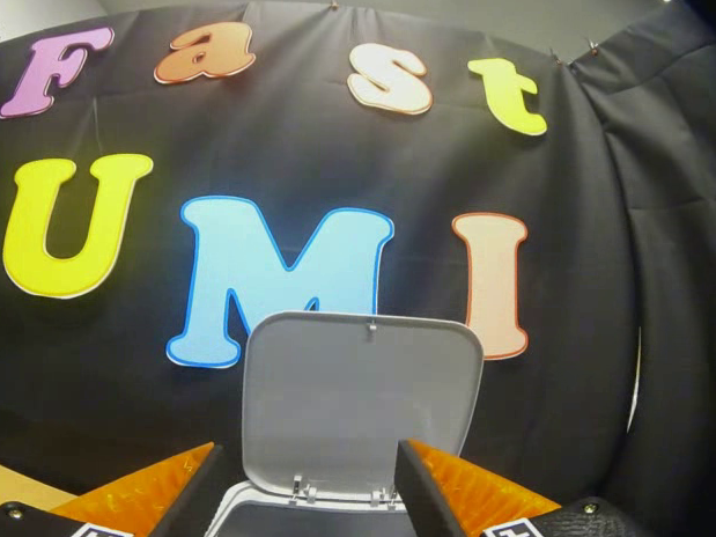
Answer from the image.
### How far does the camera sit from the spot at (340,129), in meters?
About 0.62 m.

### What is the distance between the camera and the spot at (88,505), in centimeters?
About 7 cm.

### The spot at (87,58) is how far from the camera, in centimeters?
About 51 cm.

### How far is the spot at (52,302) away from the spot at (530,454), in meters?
About 0.94 m.

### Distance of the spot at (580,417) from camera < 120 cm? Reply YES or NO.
YES.

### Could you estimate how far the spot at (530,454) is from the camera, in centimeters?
About 59 cm.

